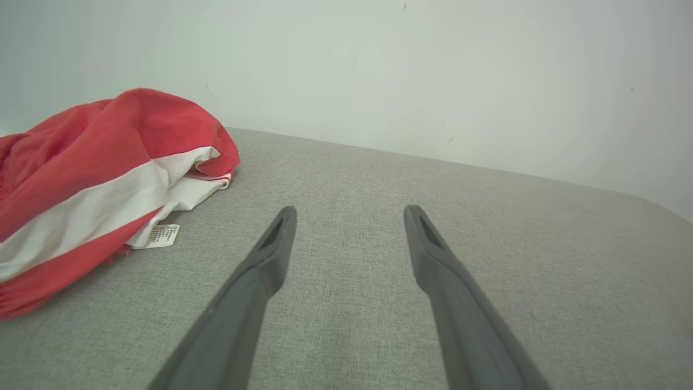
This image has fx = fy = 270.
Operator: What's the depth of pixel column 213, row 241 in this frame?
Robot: Estimated at 24.0 cm.
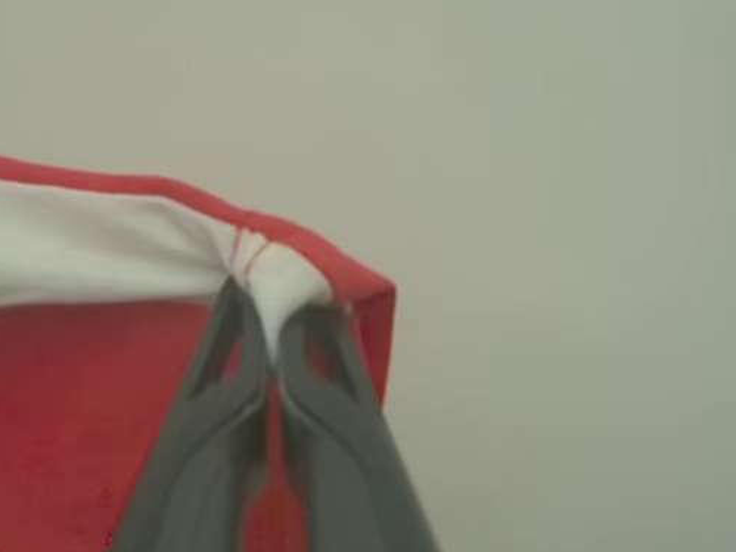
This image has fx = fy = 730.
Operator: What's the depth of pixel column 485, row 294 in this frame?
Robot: Estimated at 28.0 cm.
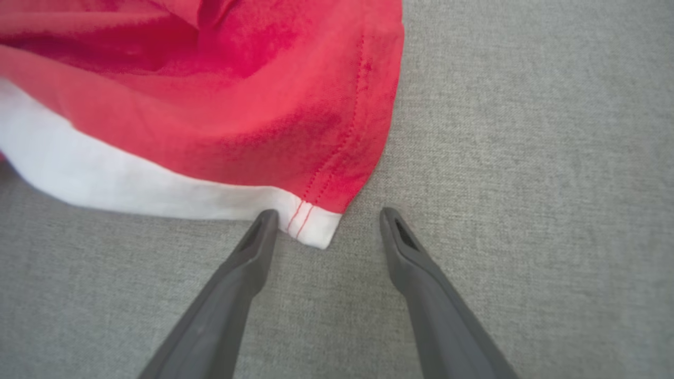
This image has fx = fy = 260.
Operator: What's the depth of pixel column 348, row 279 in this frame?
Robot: Estimated at 10.0 cm.
